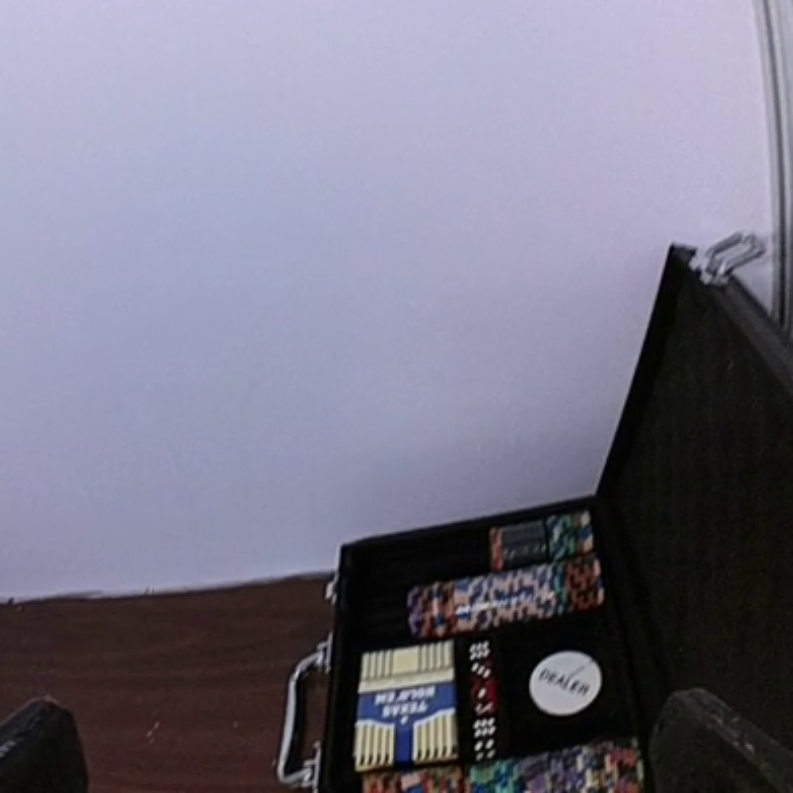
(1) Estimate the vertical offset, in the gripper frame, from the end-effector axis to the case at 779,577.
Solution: down: 3.8 inches
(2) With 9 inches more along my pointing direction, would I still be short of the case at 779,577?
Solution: no
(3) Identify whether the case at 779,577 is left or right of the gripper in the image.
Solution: right
